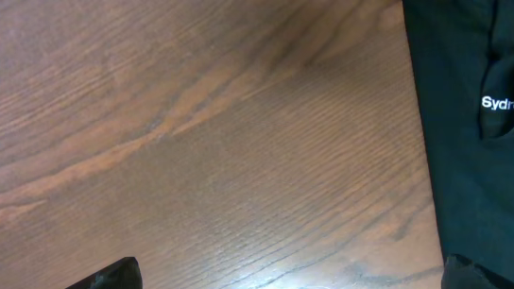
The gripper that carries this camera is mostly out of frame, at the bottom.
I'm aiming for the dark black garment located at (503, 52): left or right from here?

right

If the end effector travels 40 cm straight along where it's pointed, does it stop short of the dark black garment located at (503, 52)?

no

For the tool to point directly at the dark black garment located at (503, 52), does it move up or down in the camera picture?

up

